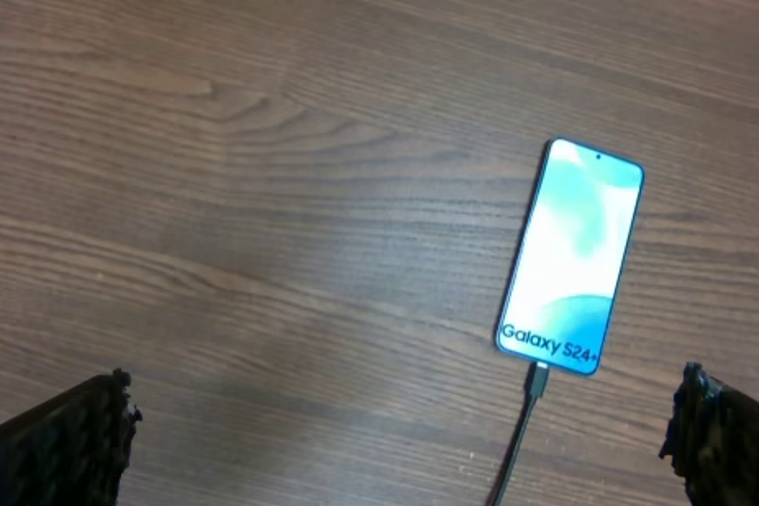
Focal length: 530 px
Please estimate how far the phone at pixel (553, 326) lies ahead of the gripper tips along its pointing axis. Tell me briefly.
Answer:
22.6 cm in the pointing direction.
side-to-side offset of the phone from fingertips
Tell me briefly.
Answer:
Close to 11.6 cm to the right.
